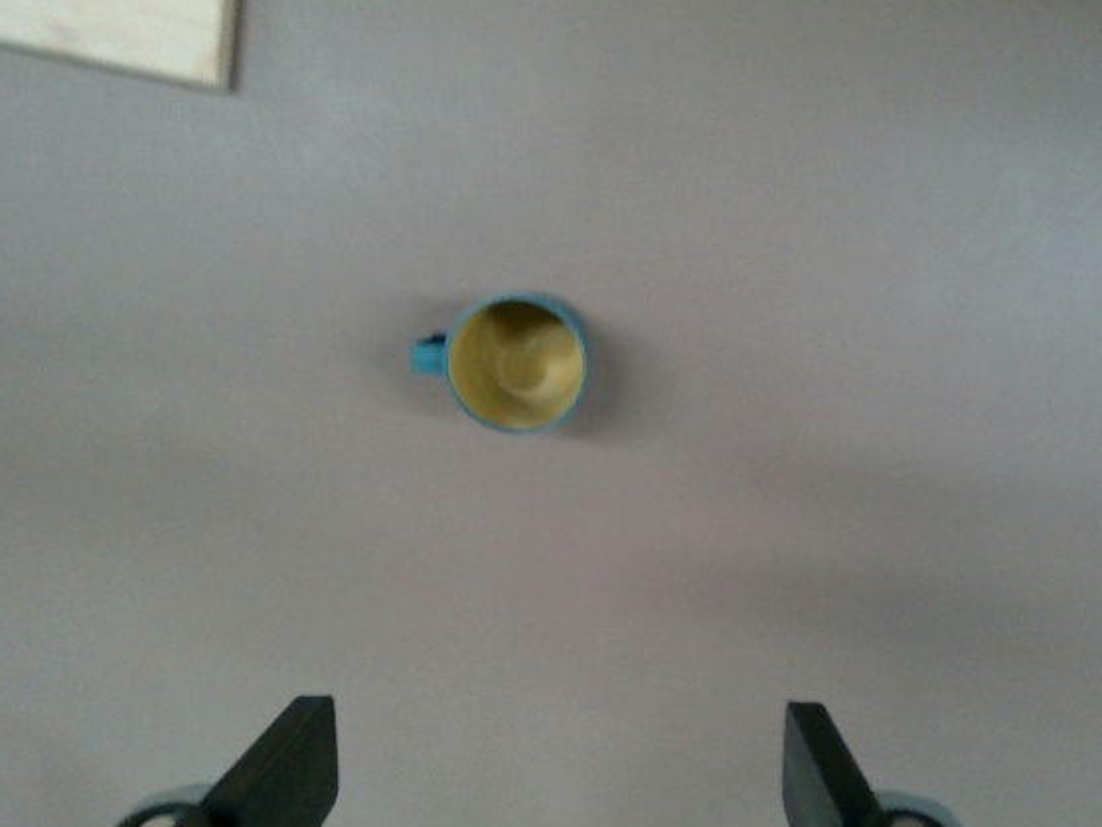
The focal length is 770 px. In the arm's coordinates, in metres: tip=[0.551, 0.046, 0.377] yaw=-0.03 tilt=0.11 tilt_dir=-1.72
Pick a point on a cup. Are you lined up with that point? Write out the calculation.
Cup: at (514, 362)
Spot straight below the gripper: (603, 398)
Gap right in the picture ≈ -0.062 m
Gap up in the picture ≈ 0.026 m
Picture right, in the arm's axes = (cos(yaw), sin(yaw)) = (cos(-0.03), sin(-0.03)) = (1.000, -0.030)
Picture up, in the arm's axes = (-sin(yaw), cos(yaw)) = (0.030, 1.000)
Move = gap right × picture right + gap up × picture up = -0.062 × (1.000, -0.030) + 0.026 × (0.030, 1.000) = (-0.061, 0.028) m
Target = tip + move = (0.551, 0.046) + (-0.061, 0.028) = (0.490, 0.074) m
Distance to move = √((-0.061)² + 0.028²) = 0.067 m
Lined up (within 0.02 m)? 0.067 ≥ 0.02, so no
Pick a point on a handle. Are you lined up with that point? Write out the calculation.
Handle: at (425, 352)
Spot straight below the gripper: (603, 398)
Gap right in the picture ≈ -0.103 m
Gap up in the picture ≈ 0.043 m
Picture right, in the arm's axes = (cos(yaw), sin(yaw)) = (cos(-0.03), sin(-0.03)) = (1.000, -0.030)
Picture up, in the arm's axes = (-sin(yaw), cos(yaw)) = (0.030, 1.000)
Move = gap right × picture right + gap up × picture up = -0.103 × (1.000, -0.030) + 0.043 × (0.030, 1.000) = (-0.102, 0.046) m
Target = tip + move = (0.551, 0.046) + (-0.102, 0.046) = (0.449, 0.092) m
Distance to move = √((-0.102)² + 0.046²) = 0.112 m
Lined up (within 0.02 m)? 0.112 ≥ 0.02, so no
